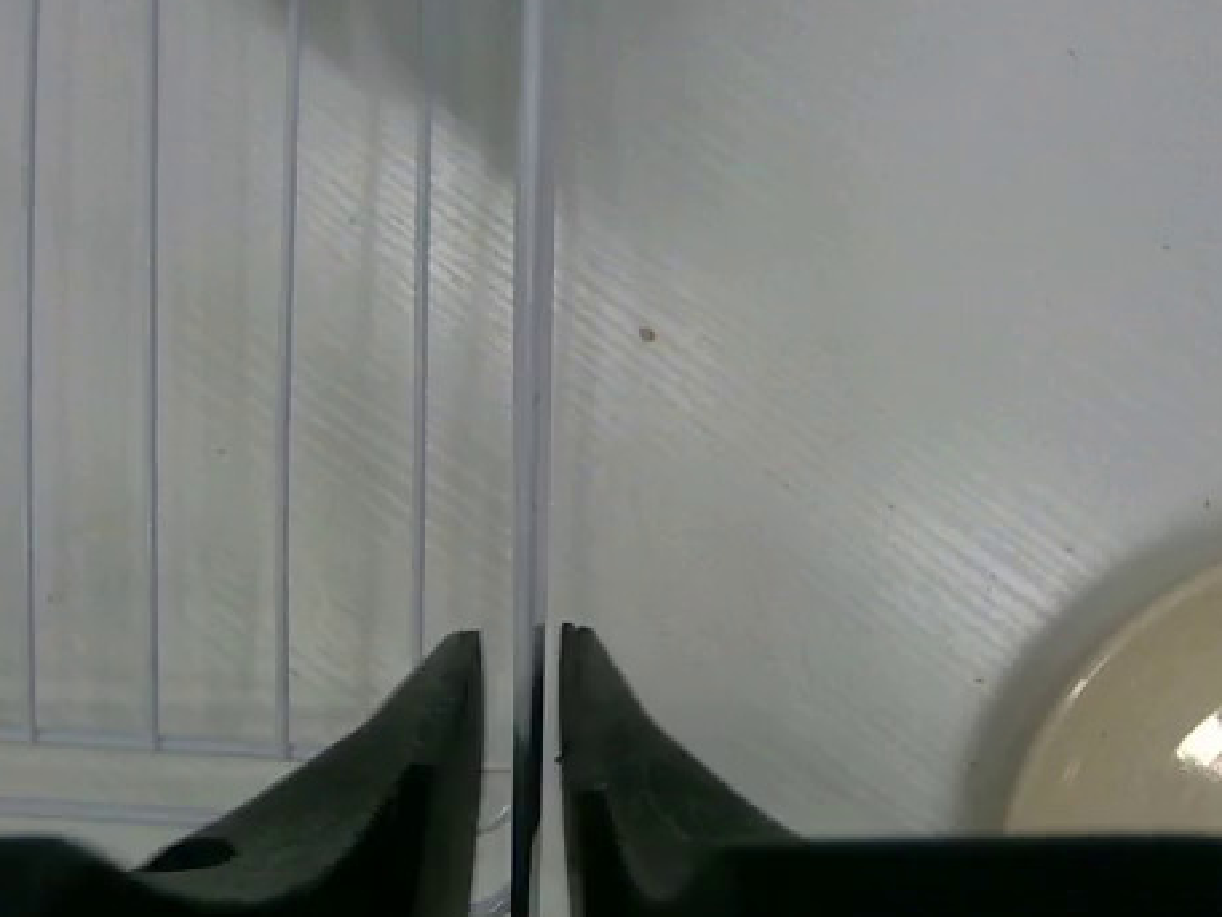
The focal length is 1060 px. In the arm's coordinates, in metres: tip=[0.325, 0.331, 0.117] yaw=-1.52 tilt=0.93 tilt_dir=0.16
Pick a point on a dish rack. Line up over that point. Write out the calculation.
Dish rack: pixel (129, 209)
Spot straight below the gripper: (596, 618)
Offset right in the image ≈ -0.108 m
Offset up in the image ≈ 0.097 m
Image right, in the arm's axes = (cos(yaw), sin(yaw)) = (cos(-1.52), sin(-1.52)) = (0.051, -0.999)
Image up, in the arm's axes = (-sin(yaw), cos(yaw)) = (0.999, 0.051)
Move = offset right * image right + offset up * image up = -0.108 * (0.051, -0.999) + 0.097 * (0.999, 0.051) = (0.091, 0.113) m
Target = tip + move = (0.325, 0.331) + (0.091, 0.113) = (0.416, 0.444) m
Length of the move = sqrt(0.091^2 + 0.113^2) = 0.145 m
Lined up before the move (within 0.02 m)? 0.145 >= 0.02, so no
